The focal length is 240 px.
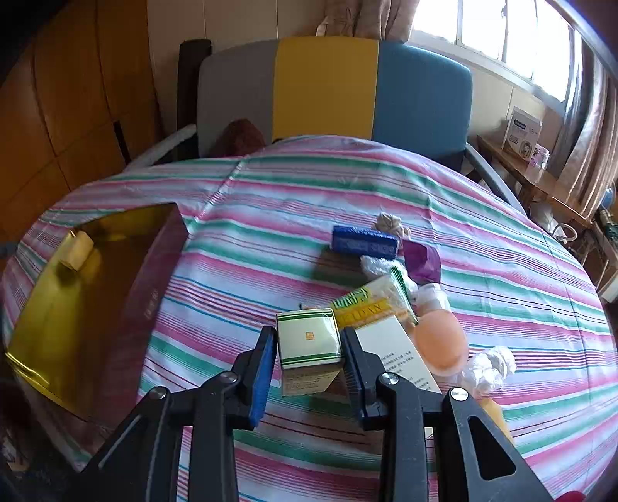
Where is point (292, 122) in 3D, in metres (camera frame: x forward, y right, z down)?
(0.776, -0.056, -0.558)

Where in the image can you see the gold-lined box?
[57, 316]

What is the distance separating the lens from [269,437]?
0.153 m

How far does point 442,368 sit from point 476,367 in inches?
1.30

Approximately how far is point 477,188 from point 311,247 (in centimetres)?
36.9

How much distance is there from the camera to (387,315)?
19.2 cm

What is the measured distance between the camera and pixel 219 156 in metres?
0.851

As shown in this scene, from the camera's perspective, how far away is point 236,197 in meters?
0.363

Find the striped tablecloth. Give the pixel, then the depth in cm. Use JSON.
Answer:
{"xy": [270, 200], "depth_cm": 35.3}

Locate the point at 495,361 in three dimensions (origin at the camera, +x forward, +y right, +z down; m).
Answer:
(0.154, 0.173, 0.084)

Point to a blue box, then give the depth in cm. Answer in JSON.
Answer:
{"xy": [364, 241], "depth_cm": 24.4}

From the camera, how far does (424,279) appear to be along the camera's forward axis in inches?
9.31

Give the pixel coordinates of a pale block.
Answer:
(78, 250)

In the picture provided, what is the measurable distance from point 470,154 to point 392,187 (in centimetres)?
62.0

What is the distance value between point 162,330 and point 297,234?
0.657ft

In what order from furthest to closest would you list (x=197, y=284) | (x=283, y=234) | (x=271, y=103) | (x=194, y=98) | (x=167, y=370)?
(x=194, y=98), (x=271, y=103), (x=283, y=234), (x=197, y=284), (x=167, y=370)

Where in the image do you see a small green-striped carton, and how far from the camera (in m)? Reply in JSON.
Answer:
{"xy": [309, 339], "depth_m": 0.107}

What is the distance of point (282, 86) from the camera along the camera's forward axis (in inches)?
27.22

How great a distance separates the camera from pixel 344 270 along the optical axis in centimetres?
26.9

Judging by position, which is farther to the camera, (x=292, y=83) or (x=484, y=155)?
(x=484, y=155)

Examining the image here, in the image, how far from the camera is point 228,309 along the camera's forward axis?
0.759 ft

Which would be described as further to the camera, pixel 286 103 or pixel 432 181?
pixel 286 103
